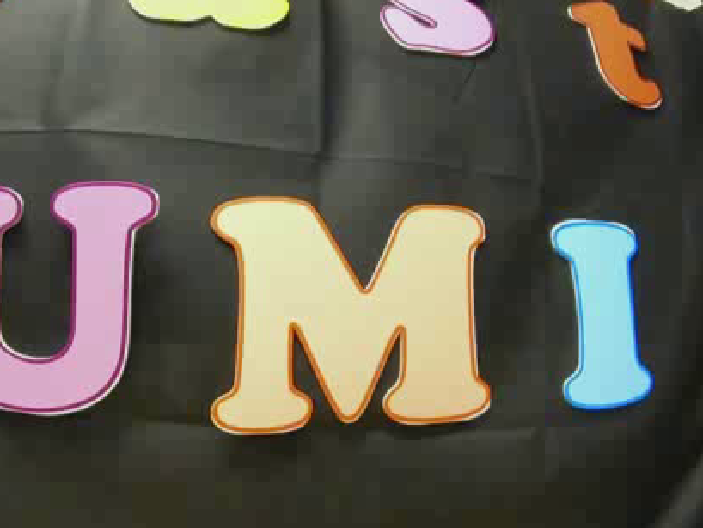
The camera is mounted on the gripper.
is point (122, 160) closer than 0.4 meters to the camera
no
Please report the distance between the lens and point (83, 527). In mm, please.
I'd estimate 451 millimeters.
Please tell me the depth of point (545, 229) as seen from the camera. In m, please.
Maybe 0.621 meters.
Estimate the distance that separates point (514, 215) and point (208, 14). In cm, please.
It comes to 42.6 centimeters.
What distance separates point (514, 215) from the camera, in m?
Close to 0.613 meters.
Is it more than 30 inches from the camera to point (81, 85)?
no
